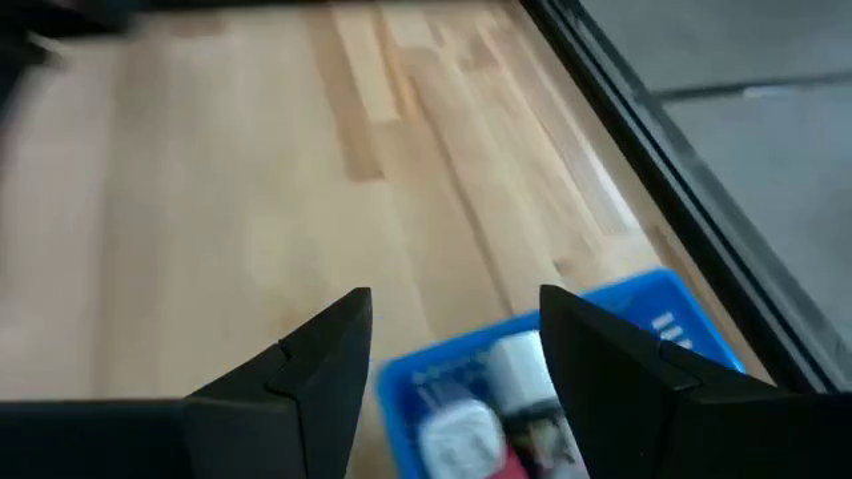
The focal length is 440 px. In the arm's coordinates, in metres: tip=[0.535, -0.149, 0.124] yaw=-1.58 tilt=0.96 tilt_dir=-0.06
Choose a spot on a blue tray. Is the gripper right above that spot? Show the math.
Blue tray: at (652, 294)
Spot straight below the gripper: (435, 395)
Gap right in the image ≈ 0.106 m
Gap up in the image ≈ 0.048 m
Image right, in the arm's axes = (cos(yaw), sin(yaw)) = (cos(-1.58), sin(-1.58)) = (-0.009, -1.000)
Image up, in the arm's axes = (-sin(yaw), cos(yaw)) = (1.000, -0.009)
Move = gap right · image right + gap up · image up = 0.106 · (-0.009, -1.000) + 0.048 · (1.000, -0.009) = (0.047, -0.106) m
Target = tip + move = (0.535, -0.149) + (0.047, -0.106) = (0.582, -0.255) m
Distance to move = √(0.047² + (-0.106)²) = 0.116 m
Lined up (within 0.02 m)? 0.116 ≥ 0.02, so no
